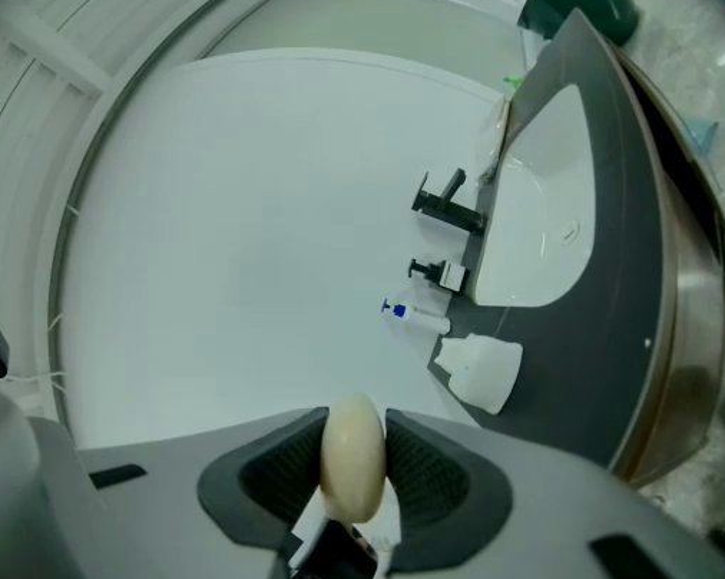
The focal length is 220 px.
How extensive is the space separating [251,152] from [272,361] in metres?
0.665

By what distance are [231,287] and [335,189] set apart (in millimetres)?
417

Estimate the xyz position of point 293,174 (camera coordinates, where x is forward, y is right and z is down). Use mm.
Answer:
(590, -203, -345)

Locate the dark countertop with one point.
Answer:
[629,314]

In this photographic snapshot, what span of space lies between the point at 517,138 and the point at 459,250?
315mm

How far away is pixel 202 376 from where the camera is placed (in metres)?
0.577

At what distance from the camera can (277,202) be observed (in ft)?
1.932

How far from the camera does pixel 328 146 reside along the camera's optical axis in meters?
0.589

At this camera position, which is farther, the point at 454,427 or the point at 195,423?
the point at 195,423

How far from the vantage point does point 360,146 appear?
1.923 feet

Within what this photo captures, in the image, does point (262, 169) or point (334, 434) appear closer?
point (334, 434)

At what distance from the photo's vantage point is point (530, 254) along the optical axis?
38.4 centimetres

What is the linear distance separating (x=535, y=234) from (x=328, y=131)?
0.626m

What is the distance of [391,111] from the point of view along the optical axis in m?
0.586

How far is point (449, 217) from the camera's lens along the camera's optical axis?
0.507 m

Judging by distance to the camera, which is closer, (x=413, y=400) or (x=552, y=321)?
(x=552, y=321)

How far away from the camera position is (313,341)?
574 millimetres

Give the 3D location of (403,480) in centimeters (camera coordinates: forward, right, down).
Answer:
(7.8, 2.0, 8.9)
